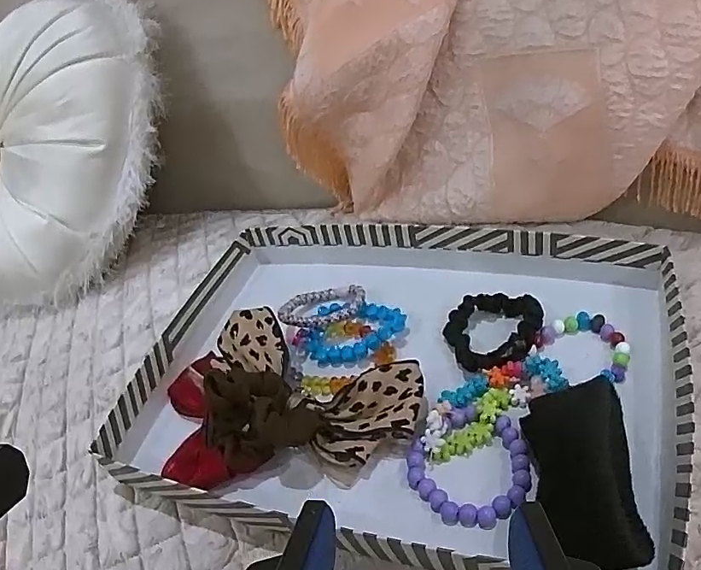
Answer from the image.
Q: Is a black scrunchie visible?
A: Yes.
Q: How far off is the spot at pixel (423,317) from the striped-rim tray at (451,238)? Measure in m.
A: 0.062 m.
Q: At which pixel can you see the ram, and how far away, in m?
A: Not in this picture.
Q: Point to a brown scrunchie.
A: (247,418)
